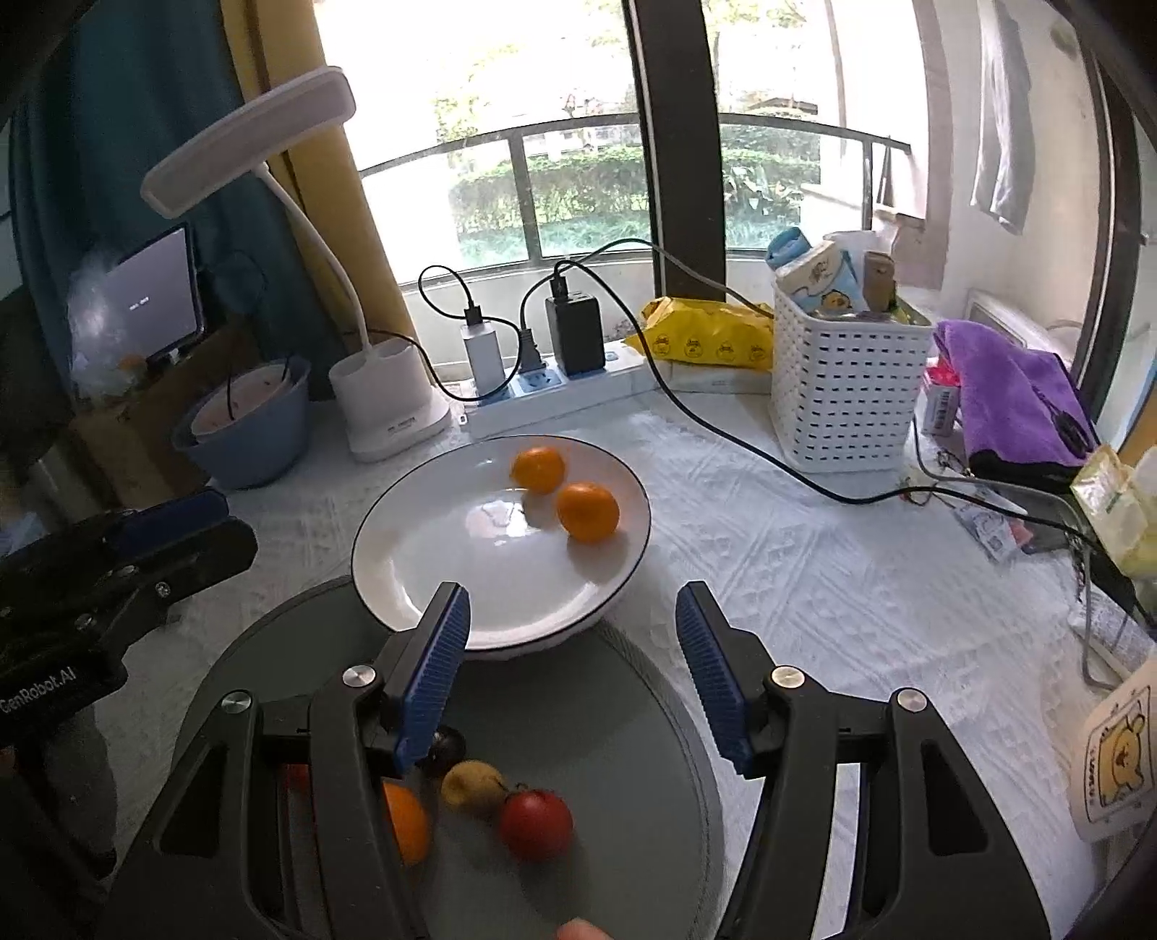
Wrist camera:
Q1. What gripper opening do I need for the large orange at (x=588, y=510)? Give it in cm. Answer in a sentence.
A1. Edge to edge, the large orange at (x=588, y=510) spans 3.6 centimetres.

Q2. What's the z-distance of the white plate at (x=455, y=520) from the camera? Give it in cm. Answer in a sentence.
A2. The depth at the white plate at (x=455, y=520) is 29.2 centimetres.

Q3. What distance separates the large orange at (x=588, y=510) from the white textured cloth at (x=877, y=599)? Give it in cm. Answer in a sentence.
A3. The direct distance between the large orange at (x=588, y=510) and the white textured cloth at (x=877, y=599) works out to 17.6 centimetres.

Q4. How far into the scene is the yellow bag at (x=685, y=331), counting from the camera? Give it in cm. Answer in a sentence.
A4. The z-distance from the camera to the yellow bag at (x=685, y=331) is 36.3 centimetres.

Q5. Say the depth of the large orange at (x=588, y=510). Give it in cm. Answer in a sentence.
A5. The depth of the large orange at (x=588, y=510) is 25.3 centimetres.

